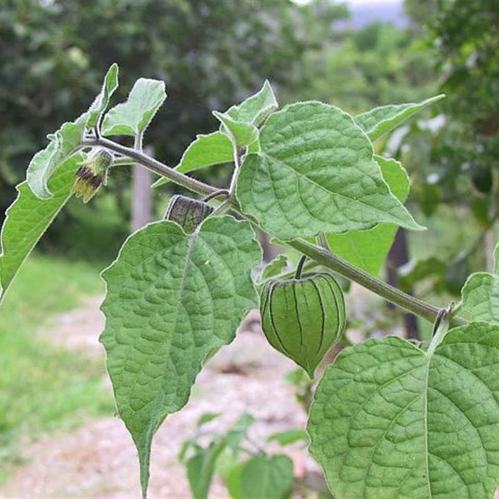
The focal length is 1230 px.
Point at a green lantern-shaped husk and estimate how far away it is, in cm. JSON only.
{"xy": [304, 317], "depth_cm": 46.8}
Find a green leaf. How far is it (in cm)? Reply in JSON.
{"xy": [316, 176], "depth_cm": 42.8}
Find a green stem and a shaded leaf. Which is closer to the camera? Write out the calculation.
Green stem: pixel (371, 282), depth ≈ 46.2 cm
Shaded leaf: pixel (377, 236), depth ≈ 55.5 cm
Depths: 46.2 < 55.5
Closer to the camera: green stem
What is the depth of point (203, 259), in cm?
43.4
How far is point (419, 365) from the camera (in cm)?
44.9
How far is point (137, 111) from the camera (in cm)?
49.9
